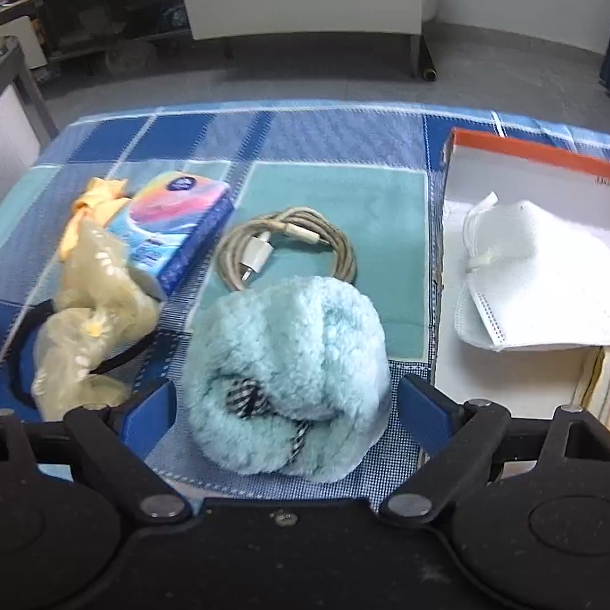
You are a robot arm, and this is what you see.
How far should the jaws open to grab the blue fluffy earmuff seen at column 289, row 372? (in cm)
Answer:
6.9 centimetres.
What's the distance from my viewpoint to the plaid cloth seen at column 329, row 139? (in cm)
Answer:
28.3 centimetres.
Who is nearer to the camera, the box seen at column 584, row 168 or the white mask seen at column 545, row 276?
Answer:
The white mask.
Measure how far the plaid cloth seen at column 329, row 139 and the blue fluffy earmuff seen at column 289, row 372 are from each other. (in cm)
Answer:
20.8 centimetres.
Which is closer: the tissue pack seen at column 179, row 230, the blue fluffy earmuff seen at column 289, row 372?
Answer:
The blue fluffy earmuff.
